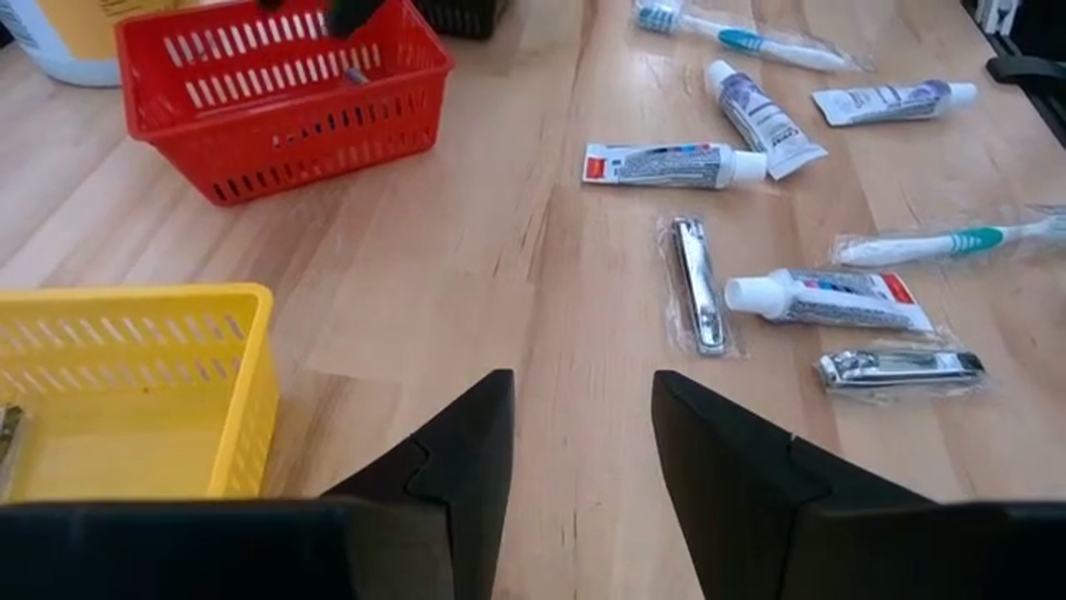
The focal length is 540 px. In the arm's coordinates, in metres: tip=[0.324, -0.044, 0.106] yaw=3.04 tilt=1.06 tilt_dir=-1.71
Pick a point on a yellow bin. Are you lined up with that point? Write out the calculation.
Yellow bin: at (124, 392)
Where the gripper would land if it went straight down: (544, 557)
Gap right in the picture ≈ -0.173 m
Gap up in the picture ≈ 0.058 m
Picture right, in the arm's axes = (cos(yaw), sin(yaw)) = (cos(3.04), sin(3.04)) = (-0.995, 0.101)
Picture up, in the arm's axes = (-sin(yaw), cos(yaw)) = (-0.101, -0.995)
Move = gap right · picture right + gap up · picture up = -0.173 · (-0.995, 0.101) + 0.058 · (-0.101, -0.995) = (0.166, -0.075) m
Goal = tip + move = (0.324, -0.044) + (0.166, -0.075) = (0.490, -0.119) m
Distance to move = √(0.166² + (-0.075)²) = 0.182 m
Lined up (within 0.02 m)? 0.182 ≥ 0.02, so no
